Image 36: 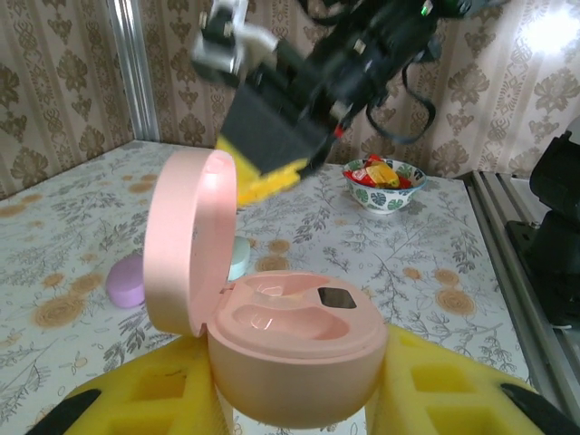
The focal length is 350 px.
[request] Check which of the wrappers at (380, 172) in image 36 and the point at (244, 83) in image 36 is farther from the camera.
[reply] the wrappers at (380, 172) in image 36
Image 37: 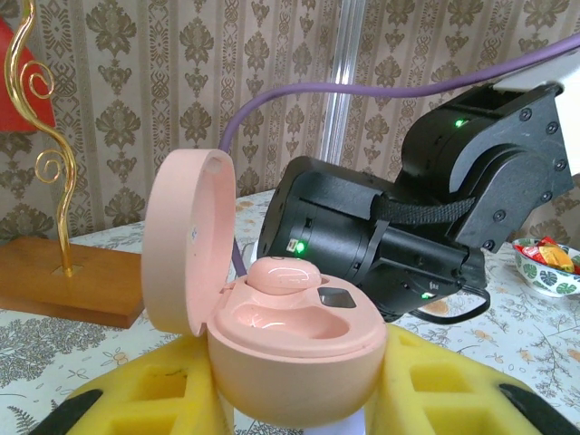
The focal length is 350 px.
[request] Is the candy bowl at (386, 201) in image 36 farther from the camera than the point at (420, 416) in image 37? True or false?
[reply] true
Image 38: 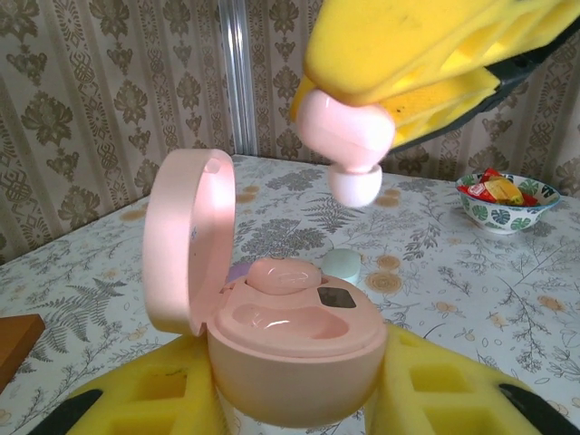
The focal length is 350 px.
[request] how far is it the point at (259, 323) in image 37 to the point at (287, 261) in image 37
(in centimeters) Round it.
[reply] 2 cm
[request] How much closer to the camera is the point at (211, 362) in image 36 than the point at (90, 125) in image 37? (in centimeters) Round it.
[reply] 44 cm
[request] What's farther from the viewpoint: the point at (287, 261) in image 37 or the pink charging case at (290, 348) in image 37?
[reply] the point at (287, 261) in image 37
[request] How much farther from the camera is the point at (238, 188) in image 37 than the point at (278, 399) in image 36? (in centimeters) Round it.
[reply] 72 cm
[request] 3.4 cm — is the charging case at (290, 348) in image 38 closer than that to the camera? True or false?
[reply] false
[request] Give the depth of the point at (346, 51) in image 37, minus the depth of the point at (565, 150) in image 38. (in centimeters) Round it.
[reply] 29 cm
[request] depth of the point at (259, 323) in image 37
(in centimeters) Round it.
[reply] 7 cm
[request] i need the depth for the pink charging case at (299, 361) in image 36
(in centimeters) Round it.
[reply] 6 cm
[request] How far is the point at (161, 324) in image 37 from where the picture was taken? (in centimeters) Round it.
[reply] 7 cm
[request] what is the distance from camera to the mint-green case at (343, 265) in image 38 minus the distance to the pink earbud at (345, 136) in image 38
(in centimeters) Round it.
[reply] 31 cm
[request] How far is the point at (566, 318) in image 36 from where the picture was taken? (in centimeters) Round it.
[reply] 34 cm
